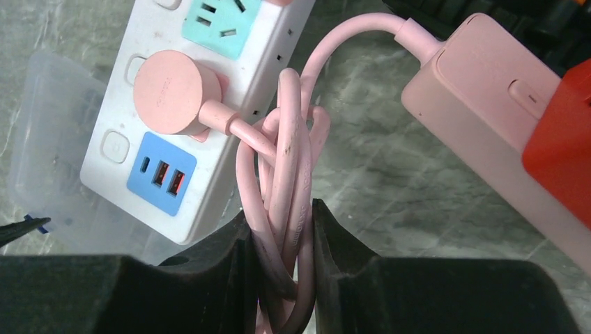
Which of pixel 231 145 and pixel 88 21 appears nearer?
pixel 231 145

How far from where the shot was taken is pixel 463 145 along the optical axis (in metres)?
0.122

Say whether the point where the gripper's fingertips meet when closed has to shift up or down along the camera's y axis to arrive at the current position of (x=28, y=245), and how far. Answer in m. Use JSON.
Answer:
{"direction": "down", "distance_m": 0.072}

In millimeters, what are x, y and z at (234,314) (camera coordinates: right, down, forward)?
(-16, 37, 74)

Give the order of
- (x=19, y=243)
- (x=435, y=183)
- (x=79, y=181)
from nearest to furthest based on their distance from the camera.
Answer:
(x=435, y=183) → (x=79, y=181) → (x=19, y=243)

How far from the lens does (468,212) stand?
0.177 m

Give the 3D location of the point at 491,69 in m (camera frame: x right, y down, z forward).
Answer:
(0.072, -0.036, 0.113)

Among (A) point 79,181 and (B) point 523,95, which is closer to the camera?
(B) point 523,95

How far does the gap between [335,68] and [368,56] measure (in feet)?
0.071

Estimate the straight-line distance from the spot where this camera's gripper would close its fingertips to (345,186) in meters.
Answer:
0.063

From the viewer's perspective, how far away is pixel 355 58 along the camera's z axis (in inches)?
7.40

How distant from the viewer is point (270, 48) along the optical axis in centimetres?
13.7

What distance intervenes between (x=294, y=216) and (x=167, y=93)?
0.076 meters

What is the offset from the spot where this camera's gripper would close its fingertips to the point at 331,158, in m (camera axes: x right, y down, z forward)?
(0.026, -0.024, 0.053)

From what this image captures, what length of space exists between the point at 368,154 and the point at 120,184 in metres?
0.144

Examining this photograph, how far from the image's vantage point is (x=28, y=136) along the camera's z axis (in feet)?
1.023

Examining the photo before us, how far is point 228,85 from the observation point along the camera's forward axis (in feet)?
0.466

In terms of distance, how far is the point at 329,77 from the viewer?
0.195 meters

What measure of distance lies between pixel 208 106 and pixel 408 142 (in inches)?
4.71

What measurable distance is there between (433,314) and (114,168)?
0.562 ft

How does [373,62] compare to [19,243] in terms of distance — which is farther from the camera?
[19,243]

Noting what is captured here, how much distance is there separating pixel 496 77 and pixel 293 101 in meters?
0.077

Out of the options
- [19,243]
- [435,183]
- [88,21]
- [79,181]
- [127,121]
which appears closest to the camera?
[127,121]

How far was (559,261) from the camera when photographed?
0.165 metres

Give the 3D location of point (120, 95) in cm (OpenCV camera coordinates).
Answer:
(-9.3, -3.6, 15.5)

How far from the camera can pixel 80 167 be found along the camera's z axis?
290mm

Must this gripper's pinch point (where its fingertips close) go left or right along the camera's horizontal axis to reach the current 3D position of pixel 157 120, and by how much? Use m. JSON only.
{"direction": "left", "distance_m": 0.056}
